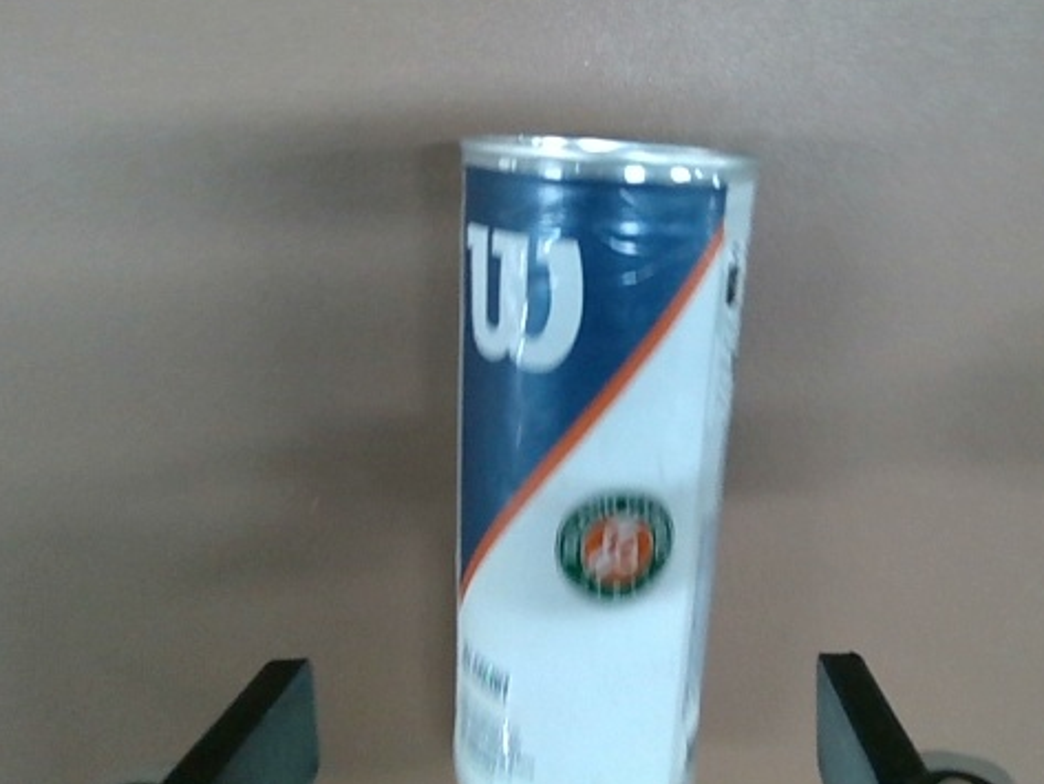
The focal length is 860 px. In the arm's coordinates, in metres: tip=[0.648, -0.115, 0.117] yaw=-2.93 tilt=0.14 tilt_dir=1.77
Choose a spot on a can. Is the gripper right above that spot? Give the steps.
Can: pixel (586, 533)
Spot straight below the gripper: (578, 547)
Offset right in the picture ≈ 0.002 m
Offset up in the picture ≈ 0.004 m
Picture right, in the arm's axes = (cos(yaw), sin(yaw)) = (cos(-2.93), sin(-2.93)) = (-0.978, -0.210)
Picture up, in the arm's axes = (-sin(yaw), cos(yaw)) = (0.210, -0.978)
Move = offset right · picture right + offset up · picture up = 0.002 · (-0.978, -0.210) + 0.004 · (0.210, -0.978) = (-0.001, -0.004) m
New position = tip + move = (0.648, -0.115) + (-0.001, -0.004) = (0.647, -0.119) m
Distance to move = √((-0.001)² + (-0.004)²) = 0.004 m
Lined up (within 0.02 m)? 0.004 < 0.02, so yes
